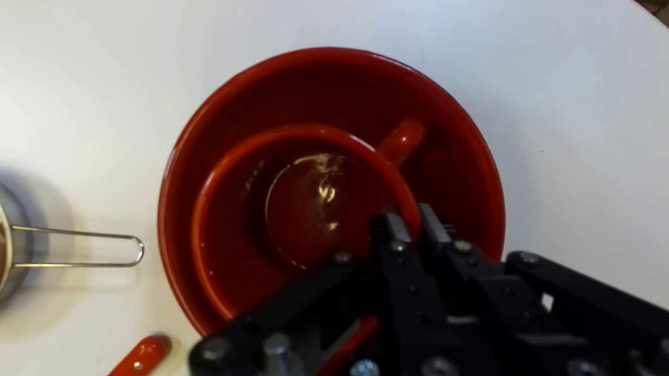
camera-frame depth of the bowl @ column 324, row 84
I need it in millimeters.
Depth: 194 millimeters.
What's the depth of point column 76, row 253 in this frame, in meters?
Approximately 0.234 meters.
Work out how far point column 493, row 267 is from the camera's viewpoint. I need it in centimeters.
Roughly 11.9 centimeters.
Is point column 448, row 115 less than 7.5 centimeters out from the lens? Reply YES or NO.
NO
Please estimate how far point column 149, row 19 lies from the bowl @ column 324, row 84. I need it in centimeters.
That's roughly 12.1 centimeters.
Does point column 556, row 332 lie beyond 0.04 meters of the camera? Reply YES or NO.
YES
